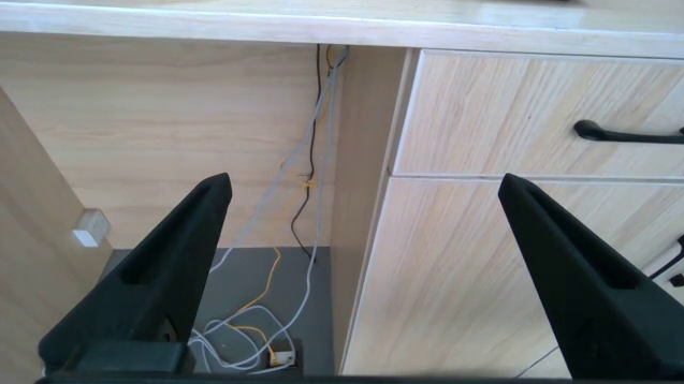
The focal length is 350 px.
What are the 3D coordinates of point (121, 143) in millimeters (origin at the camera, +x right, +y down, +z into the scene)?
(-552, -121, 883)

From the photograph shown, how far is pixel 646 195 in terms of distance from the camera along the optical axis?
397mm

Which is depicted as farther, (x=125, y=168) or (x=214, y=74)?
(x=125, y=168)

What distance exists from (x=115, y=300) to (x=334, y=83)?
725 millimetres

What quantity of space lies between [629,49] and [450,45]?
13.2 cm

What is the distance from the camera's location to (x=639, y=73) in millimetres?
272

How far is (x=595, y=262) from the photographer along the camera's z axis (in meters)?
0.092

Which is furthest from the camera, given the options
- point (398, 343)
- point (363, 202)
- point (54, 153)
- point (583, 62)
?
point (54, 153)

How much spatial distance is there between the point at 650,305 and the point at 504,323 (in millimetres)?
646

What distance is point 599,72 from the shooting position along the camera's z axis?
10.59 inches

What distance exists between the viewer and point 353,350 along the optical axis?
0.675 m

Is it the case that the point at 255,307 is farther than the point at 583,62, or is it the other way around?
the point at 255,307

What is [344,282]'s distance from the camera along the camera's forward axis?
0.735 meters

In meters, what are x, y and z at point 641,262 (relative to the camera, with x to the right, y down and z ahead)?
(0.449, 0.105, 0.530)

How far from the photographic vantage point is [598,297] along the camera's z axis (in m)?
0.080

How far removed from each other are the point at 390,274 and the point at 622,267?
423mm

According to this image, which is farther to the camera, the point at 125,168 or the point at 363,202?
the point at 125,168

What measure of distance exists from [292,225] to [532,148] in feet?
2.907

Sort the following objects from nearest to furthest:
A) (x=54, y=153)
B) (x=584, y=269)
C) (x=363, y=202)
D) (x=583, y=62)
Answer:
(x=584, y=269) → (x=583, y=62) → (x=363, y=202) → (x=54, y=153)

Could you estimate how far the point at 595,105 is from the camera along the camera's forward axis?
293 millimetres

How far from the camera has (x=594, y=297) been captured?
0.082 metres

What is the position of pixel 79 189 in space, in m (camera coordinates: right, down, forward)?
(-0.738, -0.007, 0.987)

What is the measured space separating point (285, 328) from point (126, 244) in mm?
618
